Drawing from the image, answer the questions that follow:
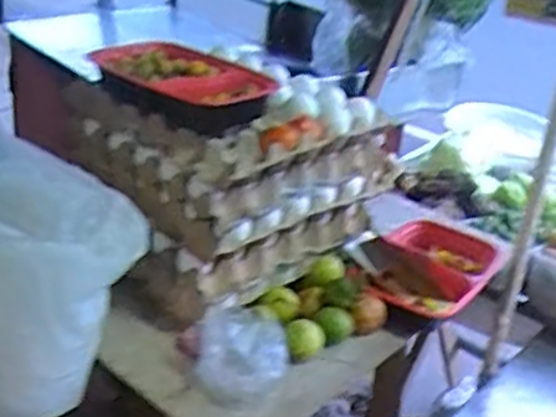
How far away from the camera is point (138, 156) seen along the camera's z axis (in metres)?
0.894

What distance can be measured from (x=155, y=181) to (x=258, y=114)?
0.144m

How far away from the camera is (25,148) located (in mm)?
788

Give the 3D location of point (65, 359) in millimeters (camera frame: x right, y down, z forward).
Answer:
(-198, 140, 711)

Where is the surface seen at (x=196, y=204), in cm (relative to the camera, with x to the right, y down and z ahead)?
(-9.0, -0.5, 83.8)

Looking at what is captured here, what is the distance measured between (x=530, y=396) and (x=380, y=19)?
837mm

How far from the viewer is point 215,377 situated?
30.93 inches

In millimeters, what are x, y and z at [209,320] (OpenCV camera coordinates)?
(-75, 123, 830)

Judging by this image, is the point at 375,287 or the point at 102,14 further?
the point at 102,14

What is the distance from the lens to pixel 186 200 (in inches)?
33.68

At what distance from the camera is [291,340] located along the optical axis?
83.4 cm

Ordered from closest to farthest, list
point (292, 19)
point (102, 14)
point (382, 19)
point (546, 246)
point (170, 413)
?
point (170, 413) → point (546, 246) → point (382, 19) → point (292, 19) → point (102, 14)

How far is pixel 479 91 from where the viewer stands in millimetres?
1713

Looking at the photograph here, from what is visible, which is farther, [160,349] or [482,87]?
[482,87]

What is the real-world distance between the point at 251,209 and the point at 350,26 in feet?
3.021

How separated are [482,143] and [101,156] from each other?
109.7 cm

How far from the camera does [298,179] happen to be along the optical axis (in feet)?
2.987

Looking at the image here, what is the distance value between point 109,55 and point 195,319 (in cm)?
35.6

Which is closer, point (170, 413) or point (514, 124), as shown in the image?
point (170, 413)

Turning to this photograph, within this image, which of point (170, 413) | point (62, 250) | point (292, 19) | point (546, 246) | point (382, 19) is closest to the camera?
point (62, 250)

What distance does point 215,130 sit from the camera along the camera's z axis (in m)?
0.846

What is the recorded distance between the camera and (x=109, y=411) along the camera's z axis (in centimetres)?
167.3

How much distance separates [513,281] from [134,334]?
508 millimetres
